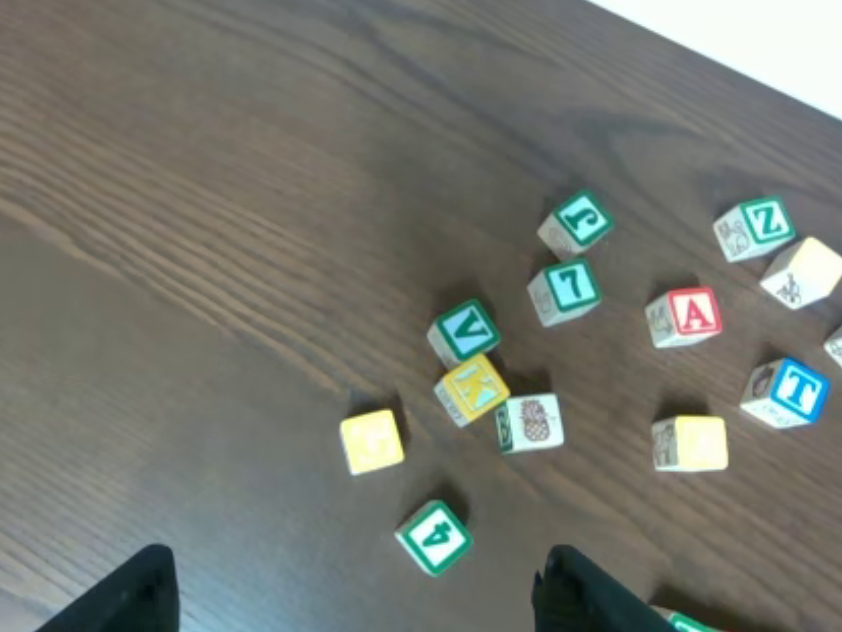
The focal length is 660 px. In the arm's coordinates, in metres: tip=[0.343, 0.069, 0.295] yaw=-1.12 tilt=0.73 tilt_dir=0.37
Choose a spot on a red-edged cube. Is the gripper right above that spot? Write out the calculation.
Red-edged cube: pixel (684, 318)
Spot straight below the gripper: (310, 543)
Gap right in the picture ≈ 0.223 m
Gap up in the picture ≈ 0.133 m
Picture right, in the arm's axes = (cos(yaw), sin(yaw)) = (cos(-1.12), sin(-1.12)) = (0.436, -0.900)
Picture up, in the arm's axes = (-sin(yaw), cos(yaw)) = (0.900, 0.436)
Move = gap right × picture right + gap up × picture up = 0.223 × (0.436, -0.900) + 0.133 × (0.900, 0.436) = (0.217, -0.143) m
Goal = tip + move = (0.343, 0.069) + (0.217, -0.143) = (0.560, -0.074) m
Distance to move = √(0.217² + (-0.143)²) = 0.260 m
Lined up (within 0.02 m)? 0.260 ≥ 0.02, so no
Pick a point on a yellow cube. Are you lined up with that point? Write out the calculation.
Yellow cube: pixel (373, 441)
Spot straight below the gripper: (310, 543)
Gap right in the picture ≈ 0.034 m
Gap up in the picture ≈ 0.056 m
Picture right, in the arm's axes = (cos(yaw), sin(yaw)) = (cos(-1.12), sin(-1.12)) = (0.436, -0.900)
Picture up, in the arm's axes = (-sin(yaw), cos(yaw)) = (0.900, 0.436)
Move = gap right × picture right + gap up × picture up = 0.034 × (0.436, -0.900) + 0.056 × (0.900, 0.436) = (0.065, -0.006) m
Goal = tip + move = (0.343, 0.069) + (0.065, -0.006) = (0.408, 0.063) m
Distance to move = √(0.065² + (-0.006)²) = 0.065 m
Lined up (within 0.02 m)? 0.065 ≥ 0.02, so no
